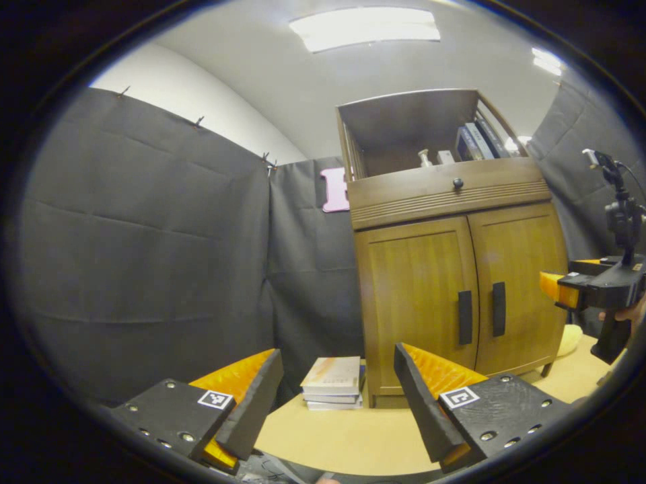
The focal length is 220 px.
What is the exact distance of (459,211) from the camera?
0.39 metres

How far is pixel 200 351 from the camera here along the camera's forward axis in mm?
757

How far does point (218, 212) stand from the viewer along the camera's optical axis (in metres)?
1.12

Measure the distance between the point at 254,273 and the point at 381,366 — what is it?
0.97 meters

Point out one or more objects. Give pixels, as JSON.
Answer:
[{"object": "wooden table", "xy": [337, 437]}]

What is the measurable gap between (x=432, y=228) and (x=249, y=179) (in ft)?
4.39

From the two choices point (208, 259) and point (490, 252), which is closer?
point (490, 252)

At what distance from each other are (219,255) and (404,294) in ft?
3.15

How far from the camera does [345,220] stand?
3.869ft

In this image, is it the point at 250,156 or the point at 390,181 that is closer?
the point at 390,181

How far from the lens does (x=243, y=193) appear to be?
132.8 centimetres

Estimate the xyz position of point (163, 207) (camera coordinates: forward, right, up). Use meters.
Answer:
(0.827, -0.775, 0.191)

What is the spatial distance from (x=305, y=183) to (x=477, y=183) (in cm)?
107.2

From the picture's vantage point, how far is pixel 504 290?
1.017ft

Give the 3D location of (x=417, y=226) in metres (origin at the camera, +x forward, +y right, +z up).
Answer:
(0.429, 0.202, 0.037)

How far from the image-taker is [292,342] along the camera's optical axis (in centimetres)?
111.6

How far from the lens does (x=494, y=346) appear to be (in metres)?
0.30

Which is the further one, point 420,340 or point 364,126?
point 364,126
